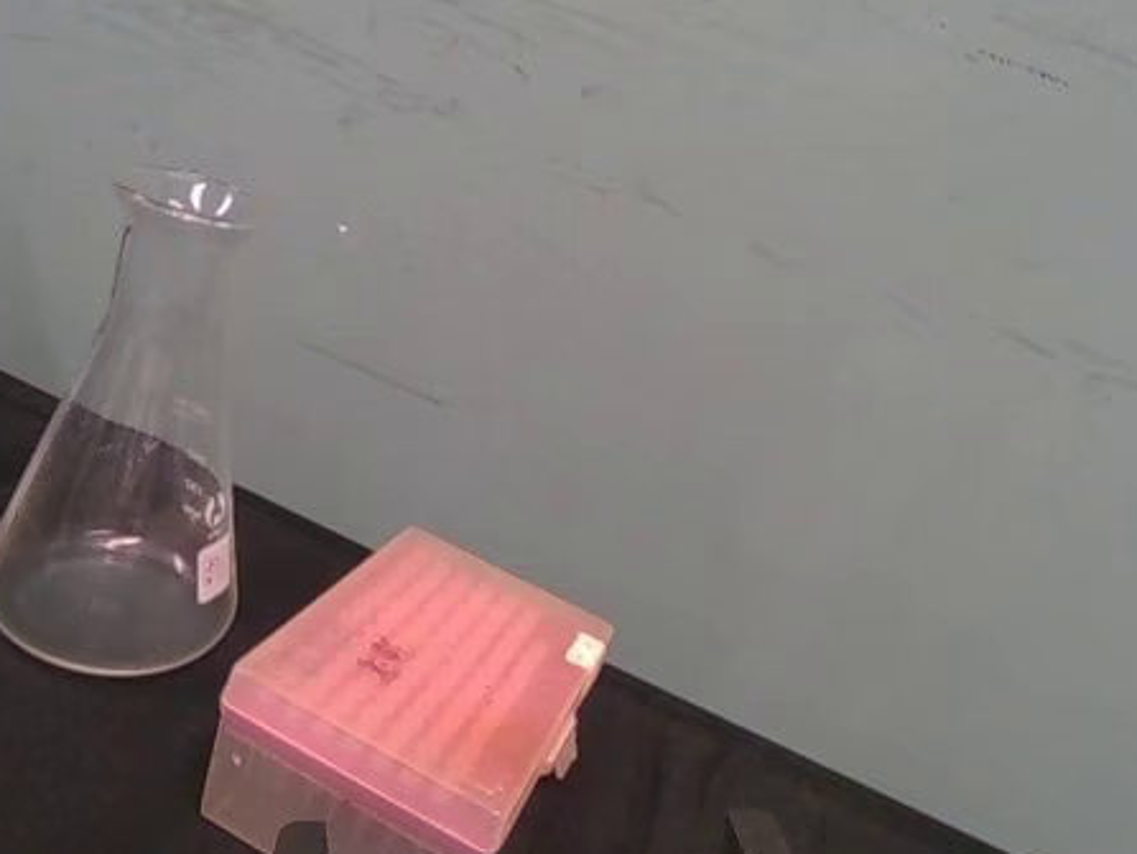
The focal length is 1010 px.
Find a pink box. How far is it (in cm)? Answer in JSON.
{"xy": [404, 712], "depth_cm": 27.9}
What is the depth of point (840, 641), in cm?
66.9
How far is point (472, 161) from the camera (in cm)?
65.3
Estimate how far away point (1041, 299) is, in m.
0.566
